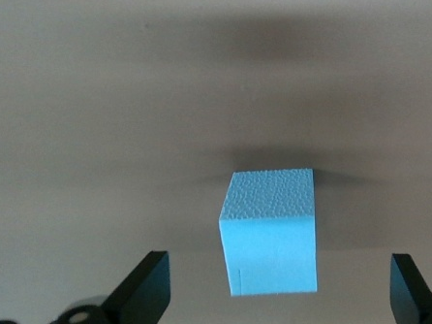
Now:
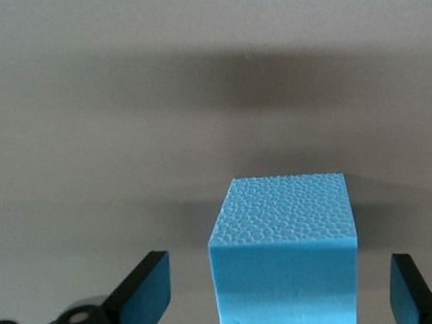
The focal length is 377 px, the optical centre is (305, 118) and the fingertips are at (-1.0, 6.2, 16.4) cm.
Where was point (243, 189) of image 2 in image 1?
[241, 181]
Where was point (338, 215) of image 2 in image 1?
[304, 200]
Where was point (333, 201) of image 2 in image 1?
[302, 190]
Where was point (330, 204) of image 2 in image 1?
[300, 192]
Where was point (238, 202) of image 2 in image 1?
[238, 190]
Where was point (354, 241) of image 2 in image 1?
[312, 218]
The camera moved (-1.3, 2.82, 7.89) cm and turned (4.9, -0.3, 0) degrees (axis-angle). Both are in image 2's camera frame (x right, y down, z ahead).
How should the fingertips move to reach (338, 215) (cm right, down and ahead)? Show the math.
Match in image 1: (304, 200)
Lens distortion: small
Corrected for the turn = (304, 200) rotated by (-4.9, 0.3, 0) degrees = (306, 234)
Shift in x = 306 - 338 = -32 px
Pixels from centre = 306 - 305 = 1 px
Depth = (focal length × move right - pixels from centre × move ahead) / shift = (377 × (-1.3) - 1 × 7.89) / (-32) = (-490.1 - 7.89) / (-32) = -497.99 / (-32) = 15.6 cm
Right of the camera = (x - centre x) × depth / focal length = (338 - 305) × 15.6 / 377 = 1.4 cm
Down from the camera = (y - centre y) × depth / focal length = (215 - 118) × 15.6 / 377 = 4.0 cm
From the fingertips = (right, down, depth) - fingertips = (1.4, 4.0, 15.6) - (-1.0, 6.2, 16.4) = (2.4, -2.2, -0.8) cm
Would the fingertips close on that exact spot? no
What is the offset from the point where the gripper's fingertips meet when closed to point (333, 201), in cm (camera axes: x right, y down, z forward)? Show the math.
Match in image 1: (302, 190)
Lens distortion: small
Corrected for the turn = (302, 190) rotated by (-4.9, 0.3, 0) degrees = (304, 224)
Shift in x = 304 - 333 = -29 px
Pixels from centre = 304 - 305 = -1 px
Depth = (focal length × move right - pixels from centre × move ahead) / shift = (377 × (-1.3) - (-1) × 7.89) / (-29) = (-490.1 - (-7.89)) / (-29) = -482.21 / (-29) = 16.6 cm
Right of the camera = (x - centre x) × depth / focal length = (333 - 305) × 16.6 / 377 = 1.2 cm
Down from the camera = (y - centre y) × depth / focal length = (201 - 118) × 16.6 / 377 = 3.7 cm
From the fingertips = (right, down, depth) - fingertips = (1.2, 3.7, 16.6) - (-1.0, 6.2, 16.4) = (2.2, -2.5, 0.2) cm
Would the fingertips close on that exact spot? no
